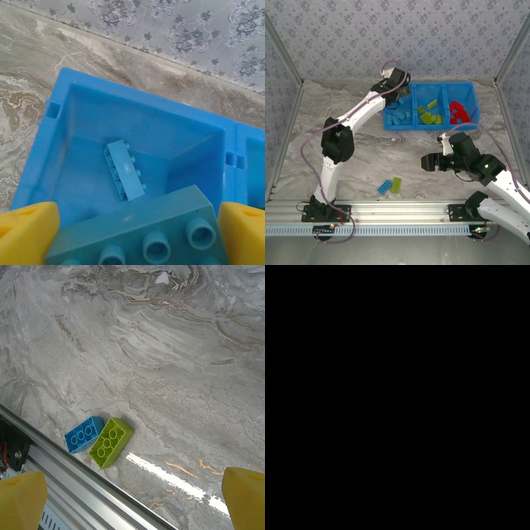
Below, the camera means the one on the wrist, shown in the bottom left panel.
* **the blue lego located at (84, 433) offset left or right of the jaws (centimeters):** left by 6.9
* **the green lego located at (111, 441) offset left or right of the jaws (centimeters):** left by 2.7
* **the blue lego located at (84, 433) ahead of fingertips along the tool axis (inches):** 7.5
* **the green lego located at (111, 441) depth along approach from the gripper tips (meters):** 0.164
